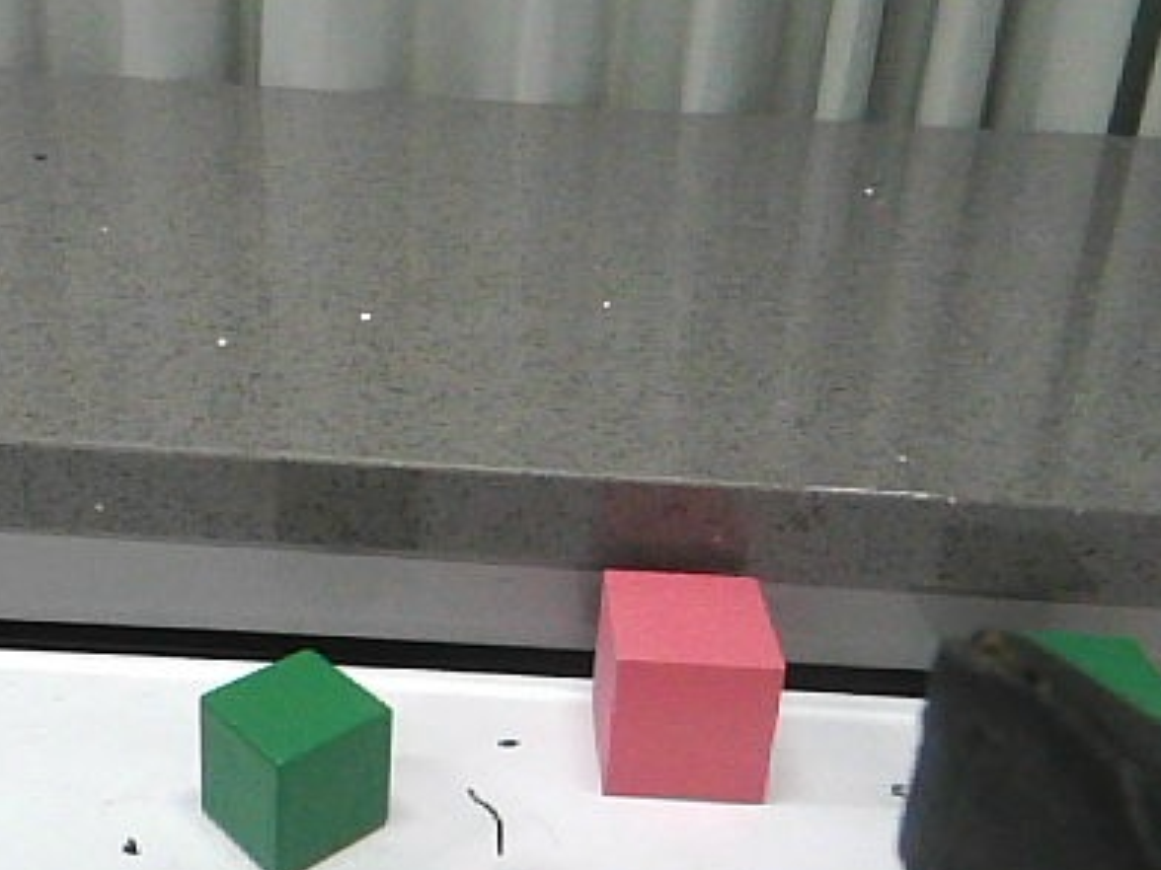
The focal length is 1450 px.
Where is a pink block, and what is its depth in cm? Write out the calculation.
Pixel: (691, 664)
Opposite edges: (681, 798), (695, 574)
Span in pixels = sqrt((695 - 681)**2 + (798 - 574)**2) = 224 px
Real span ~ 8.3 cm
Depth = focal length * real span / span in pixels = 1450 * 8.3 / 224 = 53.7 cm
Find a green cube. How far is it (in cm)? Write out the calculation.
Pixel: (294, 738)
Opposite edges: (203, 807), (388, 714)
Span in pixels = sqrt((388 - 203)**2 + (807 - 714)**2) = 207 px
Real span ~ 7.4 cm
Depth = focal length * real span / span in pixels = 1450 * 7.4 / 207 = 51.8 cm
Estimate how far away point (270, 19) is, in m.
1.15
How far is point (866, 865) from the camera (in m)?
0.51
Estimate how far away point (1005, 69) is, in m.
1.17
